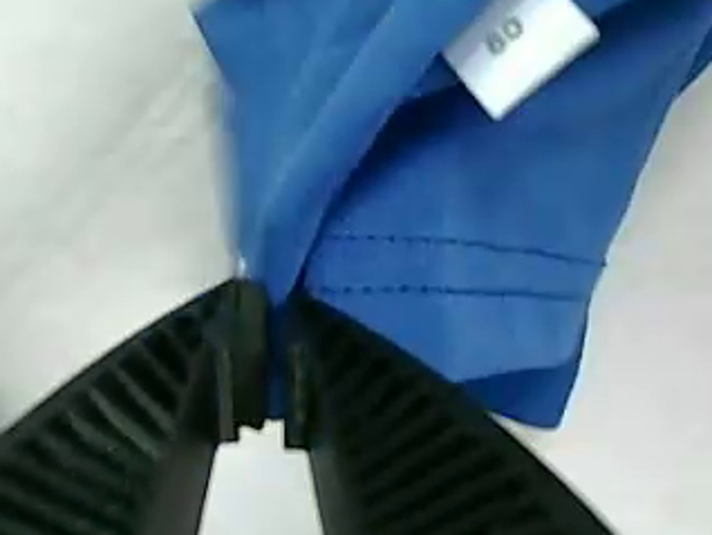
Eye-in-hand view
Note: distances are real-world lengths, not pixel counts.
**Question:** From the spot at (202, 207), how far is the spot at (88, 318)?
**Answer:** roughly 4.2 centimeters

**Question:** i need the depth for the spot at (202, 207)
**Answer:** roughly 23.3 centimeters

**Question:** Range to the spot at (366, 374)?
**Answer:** roughly 11.6 centimeters

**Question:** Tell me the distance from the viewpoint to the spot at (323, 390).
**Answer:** roughly 11.4 centimeters

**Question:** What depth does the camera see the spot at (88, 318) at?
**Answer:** roughly 24.6 centimeters

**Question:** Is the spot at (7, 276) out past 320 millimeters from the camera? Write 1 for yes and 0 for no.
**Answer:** 0

